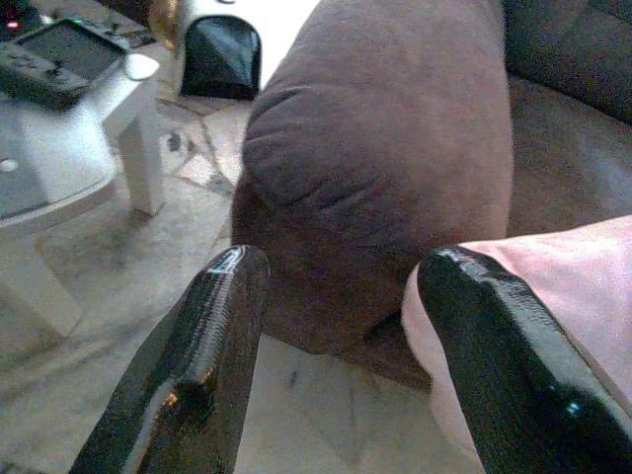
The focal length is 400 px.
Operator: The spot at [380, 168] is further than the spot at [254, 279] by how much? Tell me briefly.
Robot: Depth-wise, the spot at [380, 168] exceeds the spot at [254, 279] by 18.4 cm.
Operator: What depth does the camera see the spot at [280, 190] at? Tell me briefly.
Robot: The range from the camera to the spot at [280, 190] is 27.3 cm.
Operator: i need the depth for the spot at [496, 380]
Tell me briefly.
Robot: The distance from the camera to the spot at [496, 380] is 6.9 cm.
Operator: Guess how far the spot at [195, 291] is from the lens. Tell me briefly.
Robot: The estimated depth of the spot at [195, 291] from the camera is 7.2 cm.
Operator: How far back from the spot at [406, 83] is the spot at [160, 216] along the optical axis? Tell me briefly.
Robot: The difference in camera distance, the spot at [160, 216] minus the spot at [406, 83], is 52.2 cm.
